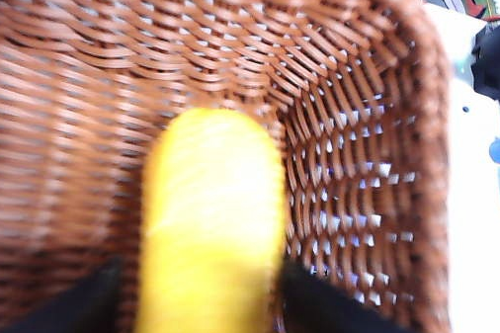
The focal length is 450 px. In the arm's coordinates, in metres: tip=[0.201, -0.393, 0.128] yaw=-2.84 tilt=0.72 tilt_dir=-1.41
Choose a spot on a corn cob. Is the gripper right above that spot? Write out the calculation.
Corn cob: pixel (208, 248)
Spot straight below the gripper: (200, 270)
Error right in the image ≈ -0.001 m
Error up in the image ≈ 0.003 m
Image right, in the arm's axes = (cos(yaw), sin(yaw)) = (cos(-2.84), sin(-2.84)) = (-0.955, -0.297)
Image up, in the arm's axes = (-sin(yaw), cos(yaw)) = (0.297, -0.955)
Move = error right * image right + error up * image up = -0.001 * (-0.955, -0.297) + 0.003 * (0.297, -0.955) = (0.002, -0.003) m
New position = tip + move = (0.201, -0.393) + (0.002, -0.003) = (0.203, -0.396) m
Length of the move = sqrt(0.002^2 + (-0.003)^2) = 0.004 m
Lined up (within 0.02 m)? 0.004 < 0.02, so yes
